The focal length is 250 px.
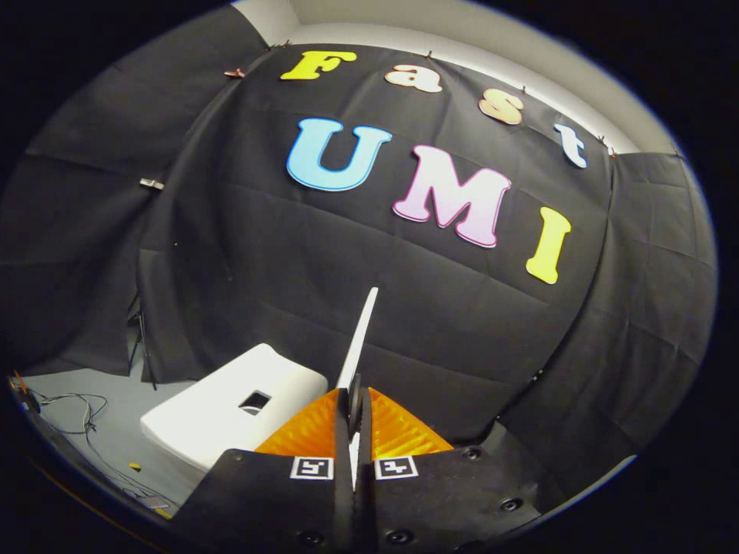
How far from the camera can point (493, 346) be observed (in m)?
0.797

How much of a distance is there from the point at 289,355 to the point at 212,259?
0.502 metres

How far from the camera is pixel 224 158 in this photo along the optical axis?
0.790 metres

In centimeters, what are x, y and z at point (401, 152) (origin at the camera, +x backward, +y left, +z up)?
(-78.0, -11.7, 49.9)

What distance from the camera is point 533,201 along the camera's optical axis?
767 millimetres

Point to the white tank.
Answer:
(226,412)

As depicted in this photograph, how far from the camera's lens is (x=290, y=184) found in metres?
0.792

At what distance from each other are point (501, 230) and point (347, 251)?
533mm

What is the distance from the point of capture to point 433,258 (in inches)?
30.85

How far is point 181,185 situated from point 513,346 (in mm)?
1541

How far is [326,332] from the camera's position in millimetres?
804

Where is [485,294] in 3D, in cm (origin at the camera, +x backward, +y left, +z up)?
(-78.5, -39.0, -6.3)

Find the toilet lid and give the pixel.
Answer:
[359,339]

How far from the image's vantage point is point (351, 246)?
79.2cm

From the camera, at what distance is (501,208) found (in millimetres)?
772

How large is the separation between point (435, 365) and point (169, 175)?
1399 mm
